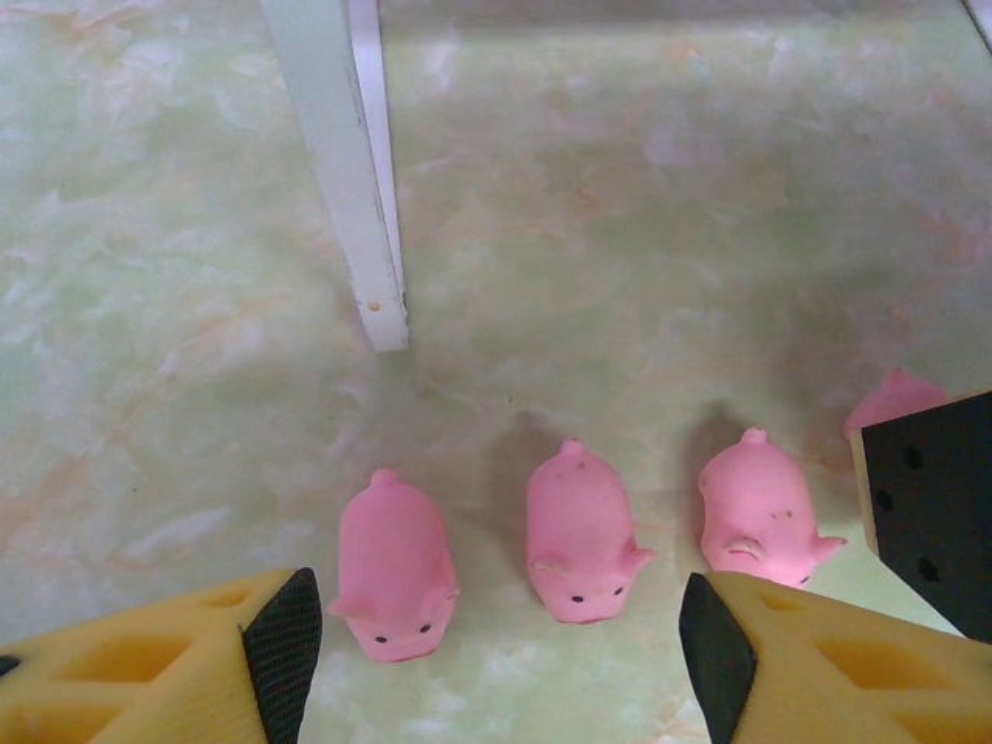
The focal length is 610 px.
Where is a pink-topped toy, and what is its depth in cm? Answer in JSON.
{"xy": [397, 585], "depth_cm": 15.3}
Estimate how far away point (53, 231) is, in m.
0.210
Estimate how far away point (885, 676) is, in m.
0.059
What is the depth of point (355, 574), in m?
0.155
